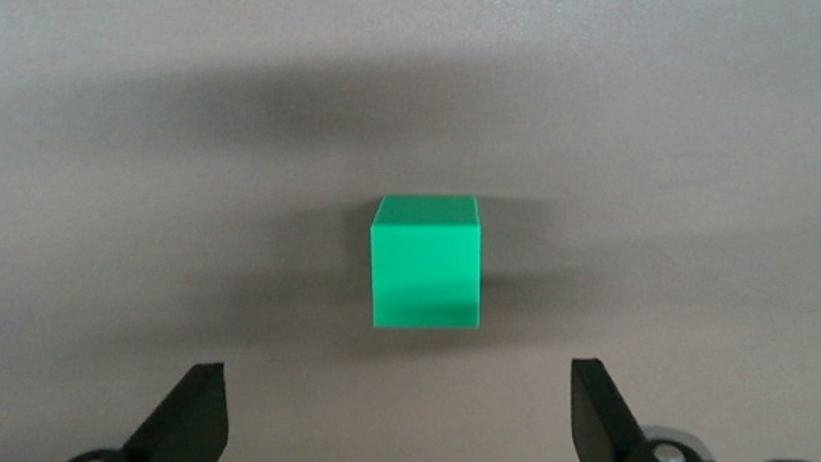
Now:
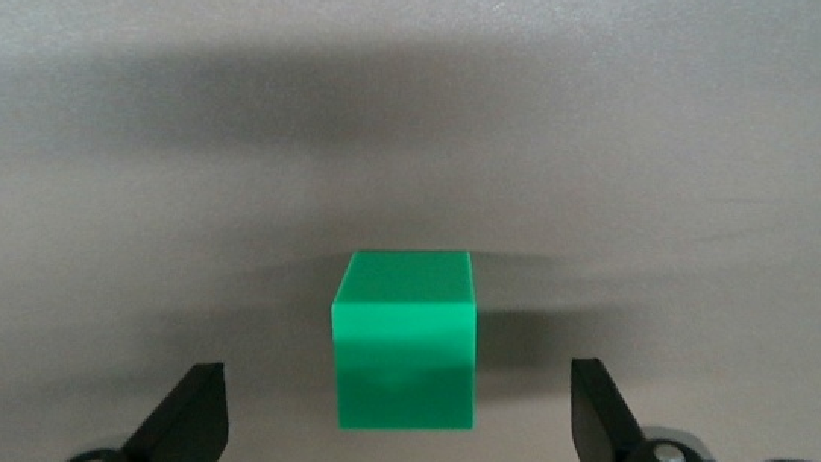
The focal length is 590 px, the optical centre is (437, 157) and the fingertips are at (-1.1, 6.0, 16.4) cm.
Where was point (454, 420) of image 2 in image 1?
[464, 318]
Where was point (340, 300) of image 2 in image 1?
[377, 223]
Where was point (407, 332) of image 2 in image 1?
[428, 251]
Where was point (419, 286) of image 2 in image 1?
[437, 217]
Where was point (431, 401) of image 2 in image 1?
[446, 303]
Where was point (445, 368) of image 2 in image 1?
[457, 278]
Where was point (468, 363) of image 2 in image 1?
[475, 276]
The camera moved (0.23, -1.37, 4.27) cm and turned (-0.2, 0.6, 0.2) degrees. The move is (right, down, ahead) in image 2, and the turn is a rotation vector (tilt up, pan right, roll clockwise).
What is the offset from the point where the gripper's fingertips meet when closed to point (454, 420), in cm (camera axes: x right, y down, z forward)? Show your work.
Match in image 1: (464, 318)
Lens distortion: small
Without the rotation = (464, 318) rotated by (0.2, -0.6, -0.2) degrees = (458, 316)
Parallax in y = 316 - 420 = -104 px
Pixels from centre = 316 - 157 = 159 px
Depth = (focal length * move down - pixels from centre * move ahead) / parallax = (590 * (-1.37) - 159 * 4.27) / (-104) = (-808.3 - 678.93) / (-104) = -1487.23 / (-104) = 14.3 cm
Right of the camera = (x - centre x) * depth / focal length = (454 - 437) * 14.3 / 590 = 0.4 cm
Down from the camera = (y - centre y) * depth / focal length = (420 - 157) * 14.3 / 590 = 6.4 cm
Offset = (right, down, depth) - fingertips = (0.4, 6.4, 14.3) - (-1.1, 6.0, 16.4) = (1.5, 0.4, -2.1) cm
If I closed now, would that point be between the fingertips? yes
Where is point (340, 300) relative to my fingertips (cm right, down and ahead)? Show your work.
Match in image 1: (377, 223)
Lens distortion: small
Without the rotation = (377, 223) rotated by (0.2, -0.6, -0.2) degrees = (371, 221)
Parallax in y = 221 - 300 = -79 px
Pixels from centre = 221 - 157 = 64 px
Depth = (focal length * move down - pixels from centre * move ahead) / parallax = (590 * (-1.37) - 64 * 4.27) / (-79) = (-808.3 - 273.28) / (-79) = -1081.58 / (-79) = 13.7 cm
Right of the camera = (x - centre x) * depth / focal length = (340 - 437) * 13.7 / 590 = -2.3 cm
Down from the camera = (y - centre y) * depth / focal length = (300 - 157) * 13.7 / 590 = 3.3 cm
Offset = (right, down, depth) - fingertips = (-2.3, 3.3, 13.7) - (-1.1, 6.0, 16.4) = (-1.2, -2.7, -2.7) cm
If I closed now, would that point be between the fingertips? no
